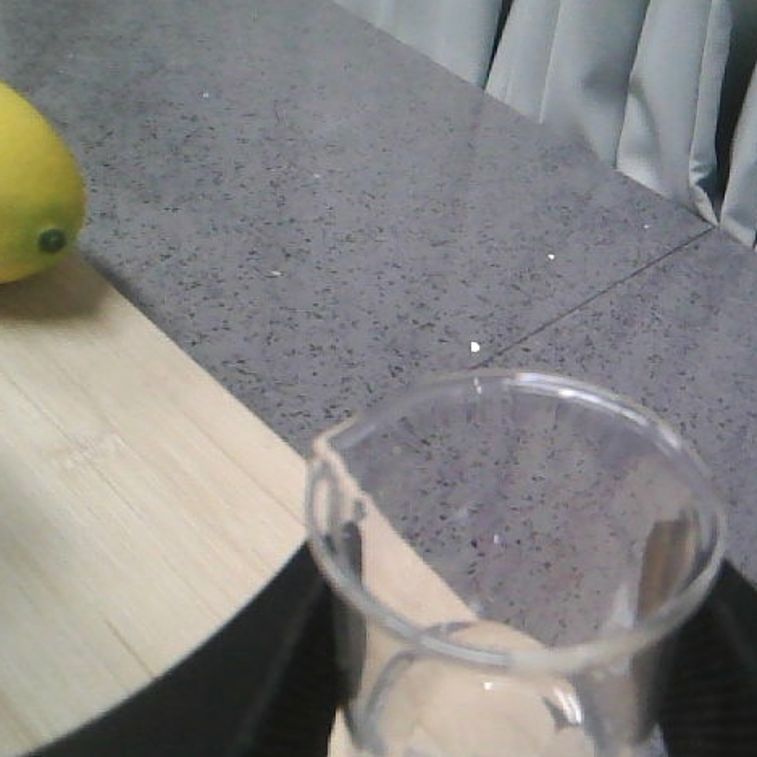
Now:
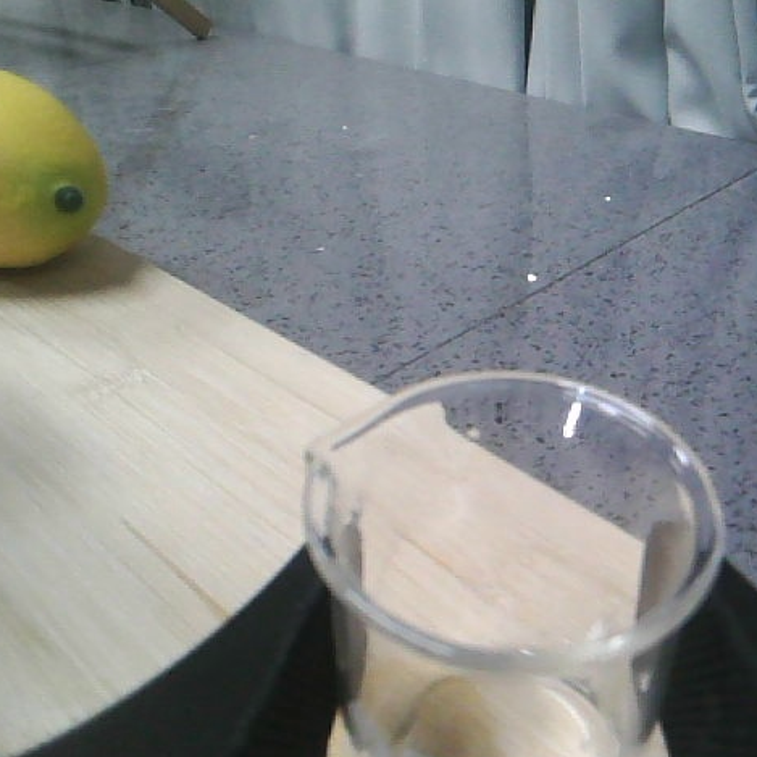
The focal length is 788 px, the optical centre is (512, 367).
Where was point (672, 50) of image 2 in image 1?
[633, 97]
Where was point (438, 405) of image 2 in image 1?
moved
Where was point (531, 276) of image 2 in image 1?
[475, 345]
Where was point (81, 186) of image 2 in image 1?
[65, 227]
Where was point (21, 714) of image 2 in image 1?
out of view
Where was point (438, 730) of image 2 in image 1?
moved
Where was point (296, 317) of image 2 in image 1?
[252, 361]
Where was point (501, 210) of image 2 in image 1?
[452, 252]
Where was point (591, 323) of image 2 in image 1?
hidden
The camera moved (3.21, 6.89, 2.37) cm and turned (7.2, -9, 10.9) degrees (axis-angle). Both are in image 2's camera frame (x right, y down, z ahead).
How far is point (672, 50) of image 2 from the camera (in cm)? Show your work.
Match in image 1: (633, 97)
Lens distortion: small
Without the rotation = (633, 97) rotated by (-7.2, 9, -10.9) degrees = (712, 167)
Shift in y = 167 − 50 = 117 px
Pixels from centre = 167 − 367 = -200 px
Depth = (focal length × move down − pixels from centre × move ahead) / shift = (788 × 6.89 − (-200) × 2.37) / 117 = (5429.32 − (-474)) / 117 = 5903.32 / 117 = 50.5 cm
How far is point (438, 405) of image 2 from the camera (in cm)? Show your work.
Match in image 1: it moved, so can't triangulate
Depth by eye ≈ 10.9 cm
